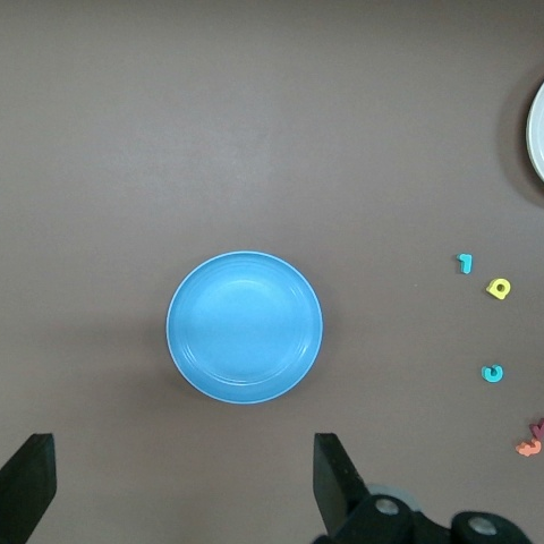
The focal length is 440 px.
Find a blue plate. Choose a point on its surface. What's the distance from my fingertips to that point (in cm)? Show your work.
Where the fingertips would meet: pixel (185, 442), depth ≈ 16.4 cm
Blue plate: pixel (244, 316), depth ≈ 57.1 cm
Forward = object depth - fingertip depth = 57.1 - 16.4 = 40.7 cm
Right of the fingertips ≈ 5.1 cm
Down from the fingertips ≈ -1.1 cm
Total distance = √(forward² + right² + down²) = √(40.7² + 5.1² + (-1.1)²) = 41.0 cm
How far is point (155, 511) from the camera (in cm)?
60.7
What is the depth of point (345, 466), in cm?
12.4
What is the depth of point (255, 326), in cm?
57.3
